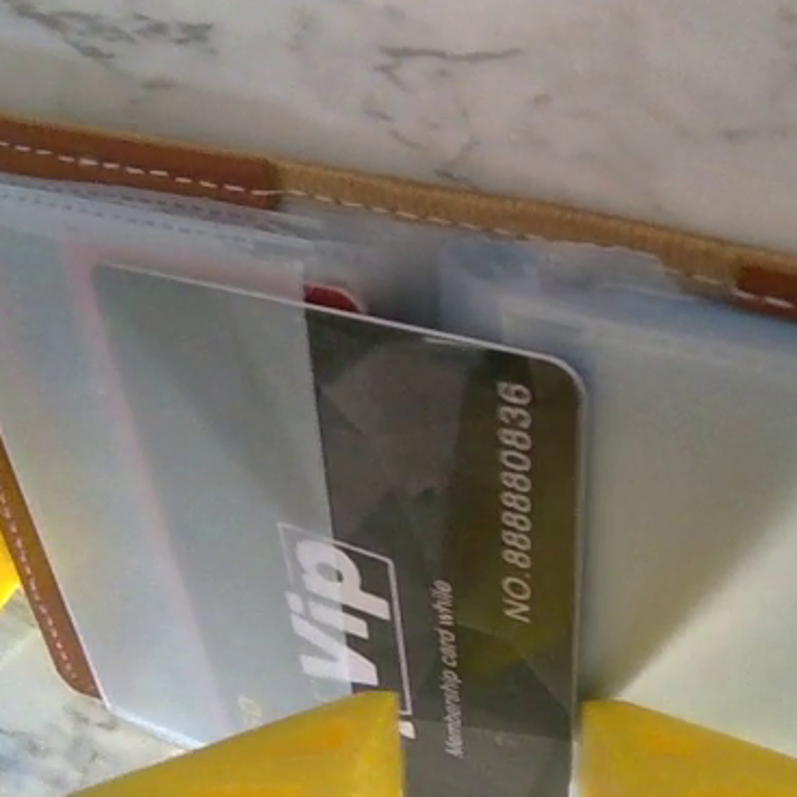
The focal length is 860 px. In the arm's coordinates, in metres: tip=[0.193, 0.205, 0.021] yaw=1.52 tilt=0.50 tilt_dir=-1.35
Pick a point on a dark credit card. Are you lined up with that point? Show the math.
Dark credit card: at (455, 533)
Where the gripper would land: (506, 717)
Error right in the picture: about -0.005 m
Error up in the picture: about 0.025 m
Picture right, in the arm's axes = (cos(yaw), sin(yaw)) = (cos(1.52), sin(1.52)) = (0.051, 0.999)
Picture up, in the arm's axes = (-sin(yaw), cos(yaw)) = (-0.999, 0.051)
Move = error right * picture right + error up * picture up = -0.005 * (0.051, 0.999) + 0.025 * (-0.999, 0.051) = (-0.025, -0.004) m
New position = tip + move = (0.193, 0.205) + (-0.025, -0.004) = (0.168, 0.201) m
Distance to move = sqrt((-0.025)^2 + (-0.004)^2) = 0.025 m
Lined up (within 0.02 m)? 0.025 >= 0.02, so no
